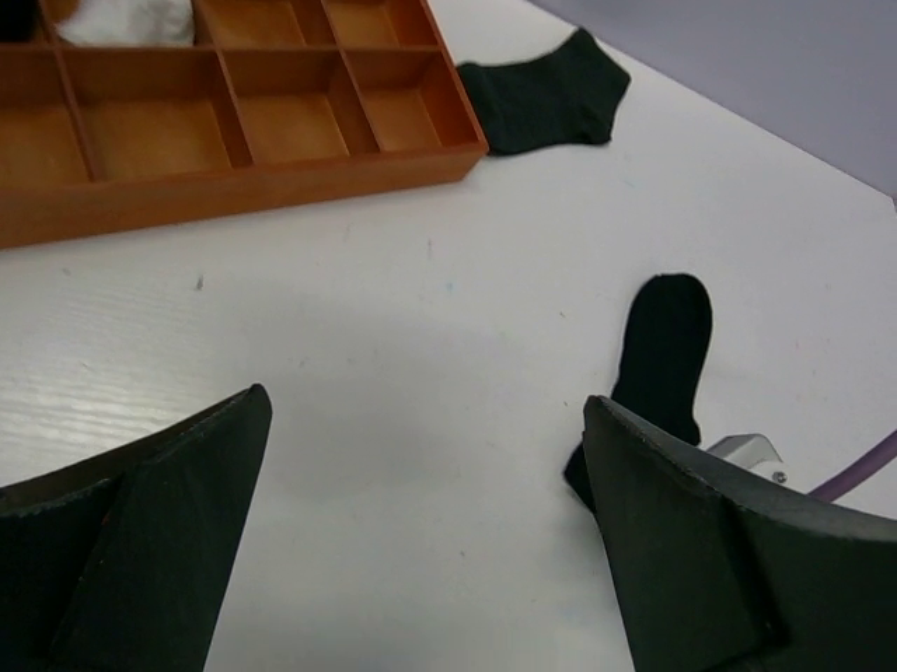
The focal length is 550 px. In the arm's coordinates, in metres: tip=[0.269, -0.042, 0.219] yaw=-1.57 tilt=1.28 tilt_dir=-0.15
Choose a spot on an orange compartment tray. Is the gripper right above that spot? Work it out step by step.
Orange compartment tray: at (300, 101)
Spot straight below the gripper: (279, 479)
Offset right in the picture ≈ -0.021 m (as if seen from straight overhead; perspective puts the point's pixel right of the landing spot)
Offset up in the picture ≈ 0.269 m
Picture right, in the arm's axes = (cos(yaw), sin(yaw)) = (cos(-1.57), sin(-1.57)) = (0.001, -1.000)
Picture up, in the arm's axes = (-sin(yaw), cos(yaw)) = (1.000, 0.001)
Move = offset right * picture right + offset up * picture up = -0.021 * (0.001, -1.000) + 0.269 * (1.000, 0.001) = (0.269, 0.021) m
Goal = tip + move = (0.269, -0.042) + (0.269, 0.021) = (0.538, -0.021) m
Distance to move = sqrt(0.269^2 + 0.021^2) = 0.270 m
Lined up (within 0.02 m)? 0.270 >= 0.02, so no
